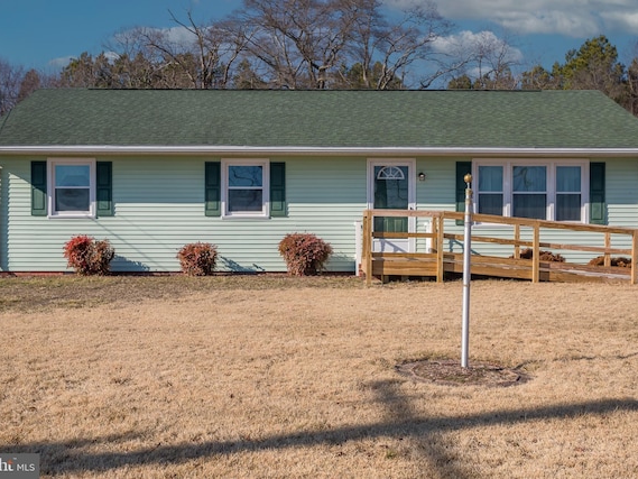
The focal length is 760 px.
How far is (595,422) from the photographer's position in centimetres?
508

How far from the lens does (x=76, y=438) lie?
4.74 metres

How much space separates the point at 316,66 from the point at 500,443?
32.9 meters

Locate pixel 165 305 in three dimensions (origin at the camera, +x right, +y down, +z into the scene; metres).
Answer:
(-2.14, 0.92, 10.66)

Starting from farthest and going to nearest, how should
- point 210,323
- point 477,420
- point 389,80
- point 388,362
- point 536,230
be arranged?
point 389,80 > point 536,230 > point 210,323 > point 388,362 > point 477,420

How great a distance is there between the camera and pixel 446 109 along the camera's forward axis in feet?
56.6

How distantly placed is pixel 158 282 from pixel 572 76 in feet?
103

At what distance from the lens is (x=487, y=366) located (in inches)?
266

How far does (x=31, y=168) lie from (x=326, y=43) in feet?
76.3

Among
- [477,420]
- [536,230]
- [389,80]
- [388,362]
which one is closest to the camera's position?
[477,420]

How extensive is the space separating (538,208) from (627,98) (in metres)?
25.6

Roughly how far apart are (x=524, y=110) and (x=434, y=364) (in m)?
11.7

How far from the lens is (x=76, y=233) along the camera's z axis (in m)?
15.3

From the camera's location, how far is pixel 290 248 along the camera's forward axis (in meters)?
14.8

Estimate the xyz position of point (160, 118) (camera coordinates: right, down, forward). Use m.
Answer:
(-3.39, -2.60, 16.43)

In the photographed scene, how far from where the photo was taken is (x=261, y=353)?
7.21 metres

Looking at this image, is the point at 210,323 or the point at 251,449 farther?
the point at 210,323

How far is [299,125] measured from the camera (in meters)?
16.1

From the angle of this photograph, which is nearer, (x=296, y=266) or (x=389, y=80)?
(x=296, y=266)

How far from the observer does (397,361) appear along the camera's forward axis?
22.8 feet

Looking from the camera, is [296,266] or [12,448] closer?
[12,448]

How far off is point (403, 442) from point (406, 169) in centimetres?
1126

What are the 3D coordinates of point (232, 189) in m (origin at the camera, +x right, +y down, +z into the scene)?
(-1.74, -1.02, 15.42)
